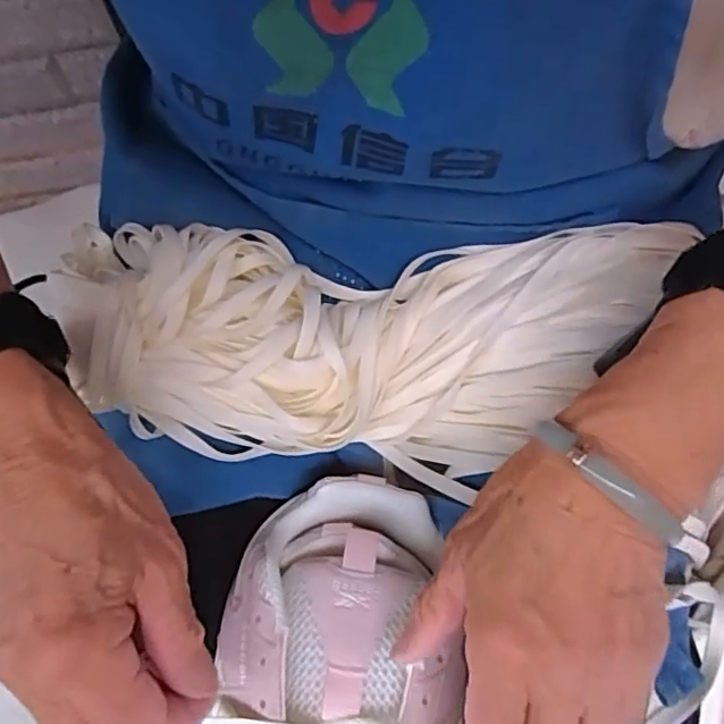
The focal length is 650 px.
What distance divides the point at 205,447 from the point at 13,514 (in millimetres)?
112

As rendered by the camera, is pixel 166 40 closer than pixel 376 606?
Yes

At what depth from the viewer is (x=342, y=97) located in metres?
0.271

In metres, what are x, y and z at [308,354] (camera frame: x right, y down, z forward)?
(-0.027, -0.004, 0.322)

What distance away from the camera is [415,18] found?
0.783ft

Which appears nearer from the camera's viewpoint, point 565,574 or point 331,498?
point 565,574

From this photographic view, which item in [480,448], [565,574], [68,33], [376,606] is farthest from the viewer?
[68,33]

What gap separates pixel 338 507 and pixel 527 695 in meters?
0.137

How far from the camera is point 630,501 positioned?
0.736 ft

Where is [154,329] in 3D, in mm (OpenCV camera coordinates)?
(-102, -16, 317)

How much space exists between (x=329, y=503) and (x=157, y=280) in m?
0.143

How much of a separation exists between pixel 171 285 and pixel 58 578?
6.03 inches

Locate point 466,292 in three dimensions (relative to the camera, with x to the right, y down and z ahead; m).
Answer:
(0.055, -0.037, 0.341)

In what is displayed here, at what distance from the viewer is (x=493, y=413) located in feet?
1.073

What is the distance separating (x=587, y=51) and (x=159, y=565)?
24.1 centimetres

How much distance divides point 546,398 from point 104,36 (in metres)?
0.589

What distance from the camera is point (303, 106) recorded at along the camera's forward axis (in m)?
0.278

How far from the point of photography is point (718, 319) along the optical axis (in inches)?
9.00

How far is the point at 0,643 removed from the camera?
21.4cm

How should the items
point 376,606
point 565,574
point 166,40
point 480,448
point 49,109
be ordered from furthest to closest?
point 49,109 → point 480,448 → point 376,606 → point 166,40 → point 565,574

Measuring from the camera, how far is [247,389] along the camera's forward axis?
319mm

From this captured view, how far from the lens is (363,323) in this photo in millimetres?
335

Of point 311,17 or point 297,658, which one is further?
point 297,658
